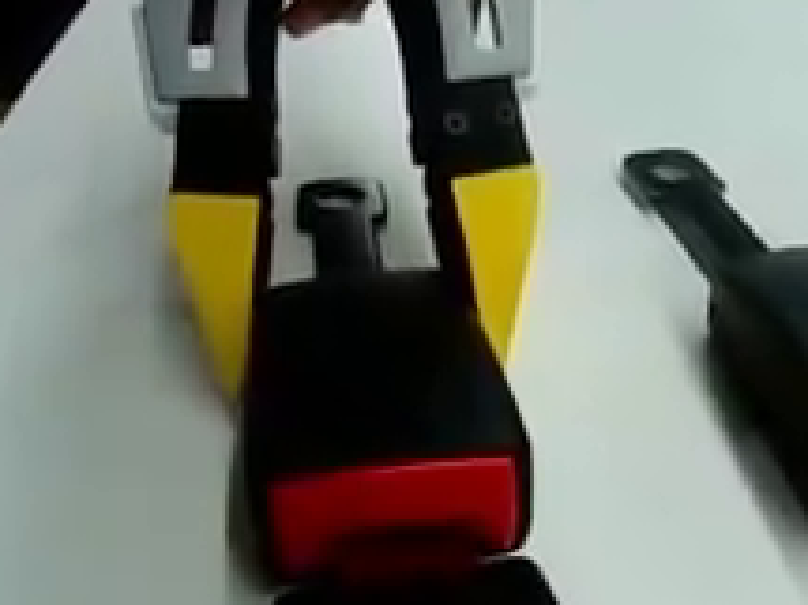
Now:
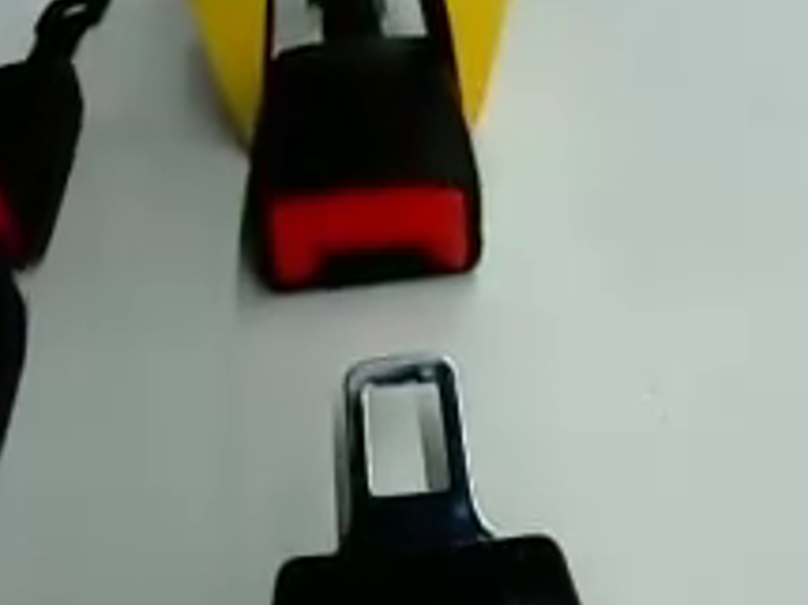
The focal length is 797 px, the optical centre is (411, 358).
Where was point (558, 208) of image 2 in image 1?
out of view
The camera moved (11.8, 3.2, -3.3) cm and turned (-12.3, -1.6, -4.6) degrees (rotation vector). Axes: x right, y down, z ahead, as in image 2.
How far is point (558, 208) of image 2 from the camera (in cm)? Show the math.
Match in image 1: out of view, so can't triangulate
Depth by eye: about 19.6 cm
